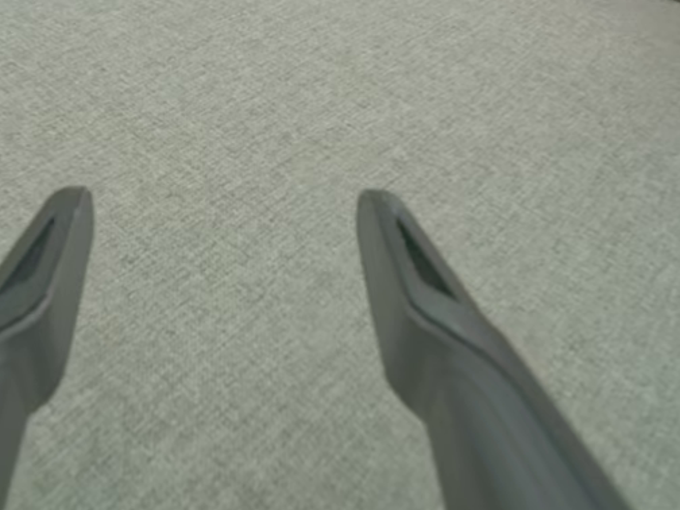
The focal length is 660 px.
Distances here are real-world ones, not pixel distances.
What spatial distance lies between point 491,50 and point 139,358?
189 mm

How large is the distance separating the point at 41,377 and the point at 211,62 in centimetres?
15.9

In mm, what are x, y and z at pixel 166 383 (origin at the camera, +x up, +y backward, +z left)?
(-26, -134, 35)

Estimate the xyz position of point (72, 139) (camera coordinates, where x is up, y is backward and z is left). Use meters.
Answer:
(0.032, -0.175, 0.075)

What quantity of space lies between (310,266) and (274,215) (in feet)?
0.060

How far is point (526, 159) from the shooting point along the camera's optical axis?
216mm

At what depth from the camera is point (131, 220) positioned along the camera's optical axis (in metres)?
0.160

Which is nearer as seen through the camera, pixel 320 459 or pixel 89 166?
pixel 320 459

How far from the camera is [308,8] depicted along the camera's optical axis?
25.7 cm

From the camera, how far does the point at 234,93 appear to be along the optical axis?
205 mm

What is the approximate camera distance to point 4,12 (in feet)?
0.712

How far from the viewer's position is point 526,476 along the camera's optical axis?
0.230ft

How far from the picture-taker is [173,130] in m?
0.186

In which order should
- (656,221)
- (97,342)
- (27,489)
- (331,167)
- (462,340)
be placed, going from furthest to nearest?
(656,221) > (331,167) > (97,342) > (27,489) > (462,340)

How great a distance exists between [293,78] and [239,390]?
0.119 meters

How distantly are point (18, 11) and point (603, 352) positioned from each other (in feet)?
0.712

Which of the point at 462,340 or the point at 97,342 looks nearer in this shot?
the point at 462,340

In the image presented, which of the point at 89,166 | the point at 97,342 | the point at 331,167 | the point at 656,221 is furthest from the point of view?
the point at 656,221

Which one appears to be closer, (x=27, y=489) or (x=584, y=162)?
(x=27, y=489)

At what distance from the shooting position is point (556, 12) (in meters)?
0.300

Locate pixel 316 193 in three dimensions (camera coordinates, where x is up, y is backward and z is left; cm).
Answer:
(1.7, -18.2, 0.6)

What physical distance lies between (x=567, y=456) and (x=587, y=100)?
8.07 inches

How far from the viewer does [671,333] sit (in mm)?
183
